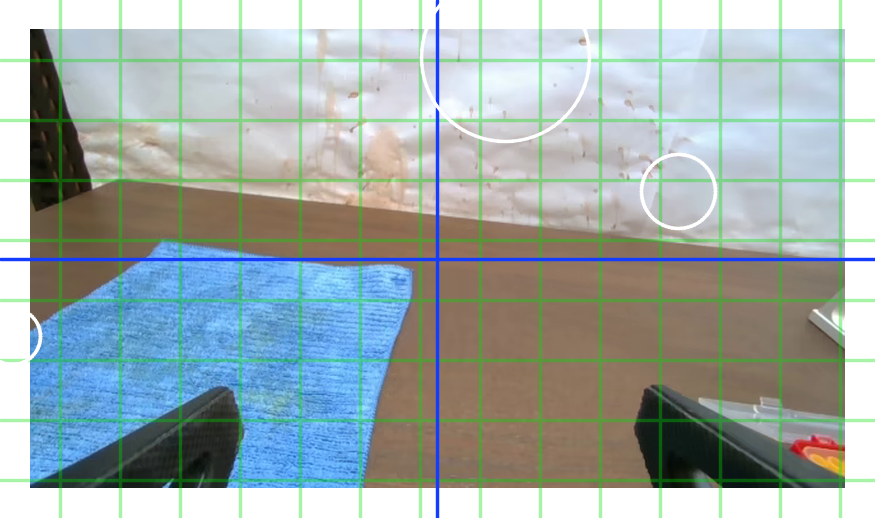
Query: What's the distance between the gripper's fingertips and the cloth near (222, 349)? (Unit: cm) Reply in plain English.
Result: From the end effector fingertips to the cloth near (222, 349) it is 30.0 cm.
